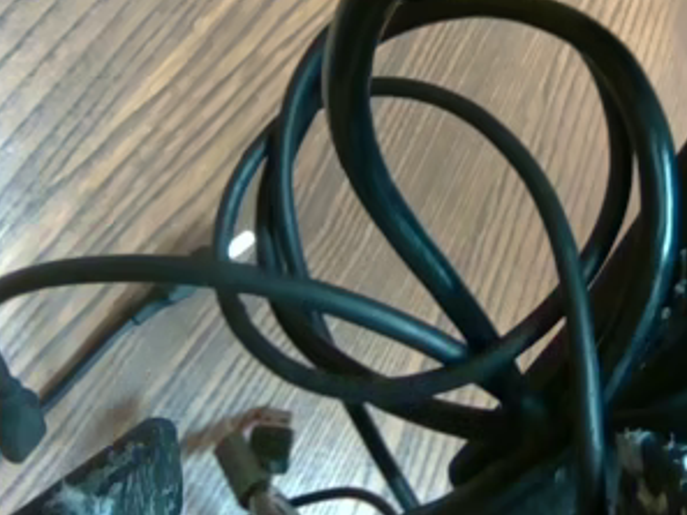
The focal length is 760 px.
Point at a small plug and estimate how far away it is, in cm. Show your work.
Position in the image: (17, 423)
Edge pixels: (3, 385), (30, 452)
Apparent span = √((30 - 3)² + (452 - 385)²) = 72 px
Real span ≈ 2.2 cm
Distance = focal length × real span / apparent span = 760 × 2.2 / 72 = 23.2 cm
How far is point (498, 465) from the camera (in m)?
0.11
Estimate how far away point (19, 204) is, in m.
0.24
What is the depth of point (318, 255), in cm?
31.6
